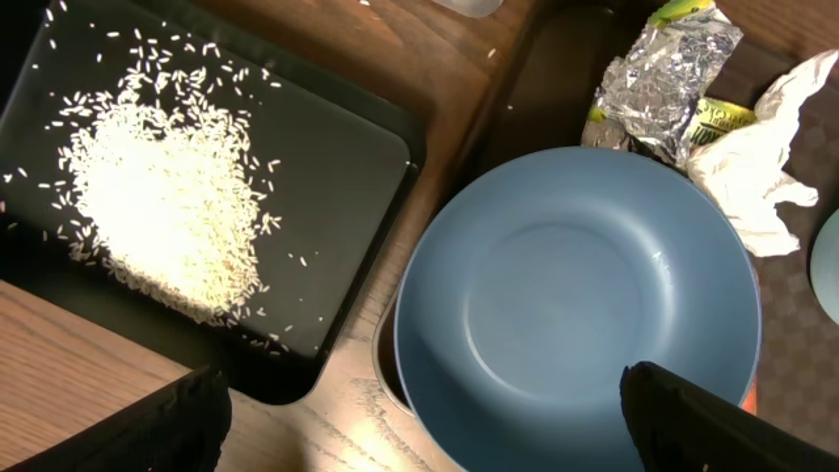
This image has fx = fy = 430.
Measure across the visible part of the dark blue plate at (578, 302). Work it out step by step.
Real size ≈ 19.8 cm
Opposite edges: (396, 309), (760, 309)
Size in the image = 760 - 396 = 364 px
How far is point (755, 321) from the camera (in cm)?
23.0
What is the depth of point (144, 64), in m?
0.268
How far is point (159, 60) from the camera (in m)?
0.268
